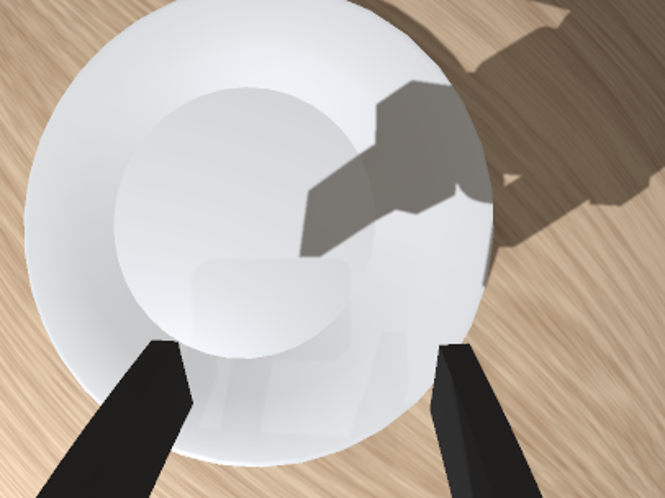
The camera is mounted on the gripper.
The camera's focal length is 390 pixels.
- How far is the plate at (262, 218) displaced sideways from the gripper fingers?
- left: 2.4 cm
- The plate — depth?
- 15.7 cm
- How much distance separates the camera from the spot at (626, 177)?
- 15.7 cm
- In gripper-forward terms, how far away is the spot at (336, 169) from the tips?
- 7.8 cm
